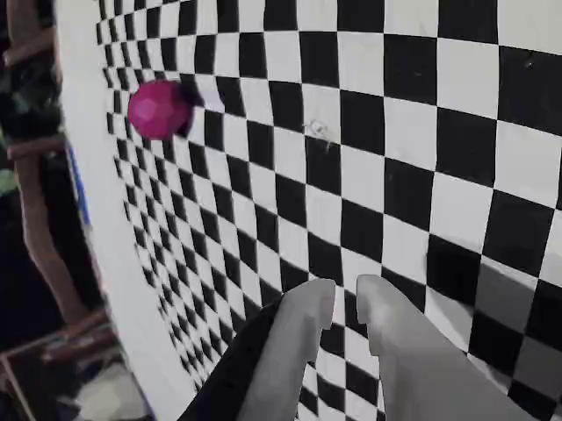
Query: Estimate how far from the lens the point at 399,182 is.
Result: 15.1cm
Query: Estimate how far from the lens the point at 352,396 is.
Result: 21.7cm
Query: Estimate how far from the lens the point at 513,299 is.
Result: 12.8cm
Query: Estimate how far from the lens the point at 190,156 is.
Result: 26.5cm
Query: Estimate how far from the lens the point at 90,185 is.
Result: 49.2cm
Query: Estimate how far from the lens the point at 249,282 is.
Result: 25.4cm
